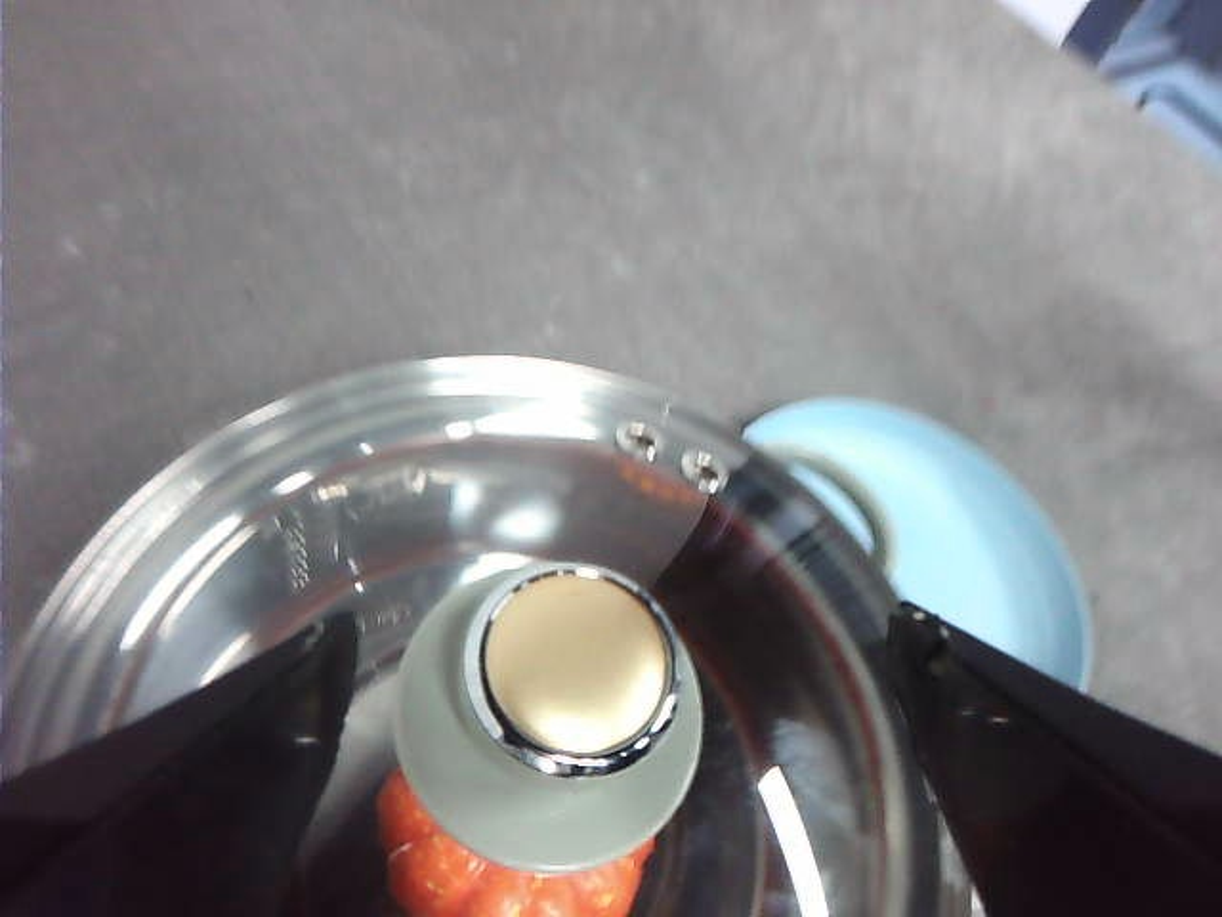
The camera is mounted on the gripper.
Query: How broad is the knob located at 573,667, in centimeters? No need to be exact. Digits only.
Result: 7
